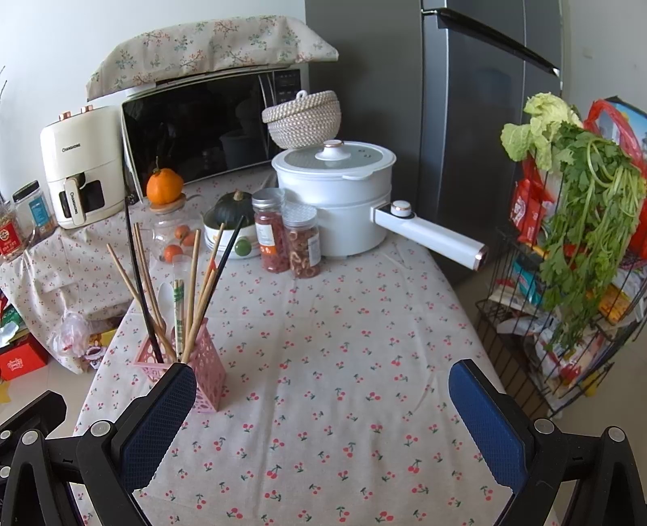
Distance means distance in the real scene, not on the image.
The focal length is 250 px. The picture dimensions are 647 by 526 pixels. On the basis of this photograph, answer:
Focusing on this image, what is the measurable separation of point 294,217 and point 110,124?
23.23 inches

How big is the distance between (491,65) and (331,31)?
50.8 centimetres

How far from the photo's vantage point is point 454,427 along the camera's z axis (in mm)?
297

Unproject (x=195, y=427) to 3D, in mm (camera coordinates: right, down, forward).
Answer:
(-162, 194, 314)

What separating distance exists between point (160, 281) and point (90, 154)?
0.394 meters

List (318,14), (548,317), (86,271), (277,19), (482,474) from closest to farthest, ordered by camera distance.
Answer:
(482,474), (548,317), (277,19), (86,271), (318,14)

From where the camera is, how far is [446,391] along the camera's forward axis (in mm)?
342

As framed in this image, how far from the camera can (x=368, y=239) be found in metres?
0.574

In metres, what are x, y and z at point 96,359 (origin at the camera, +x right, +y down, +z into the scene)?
(-0.698, 0.267, 0.686)

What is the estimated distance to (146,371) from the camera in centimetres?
28.3

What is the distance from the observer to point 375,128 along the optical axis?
77.3cm

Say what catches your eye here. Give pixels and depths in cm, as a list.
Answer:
- white lidded pot (335, 194): 49.5 cm
- holder (211, 372): 33.5 cm

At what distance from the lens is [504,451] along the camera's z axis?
0.063m

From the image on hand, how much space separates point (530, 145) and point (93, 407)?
0.746 metres

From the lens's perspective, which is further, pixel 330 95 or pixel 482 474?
pixel 330 95

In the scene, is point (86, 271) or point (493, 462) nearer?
point (493, 462)

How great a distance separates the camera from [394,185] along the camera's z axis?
2.629 ft

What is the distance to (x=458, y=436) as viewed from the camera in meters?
0.286
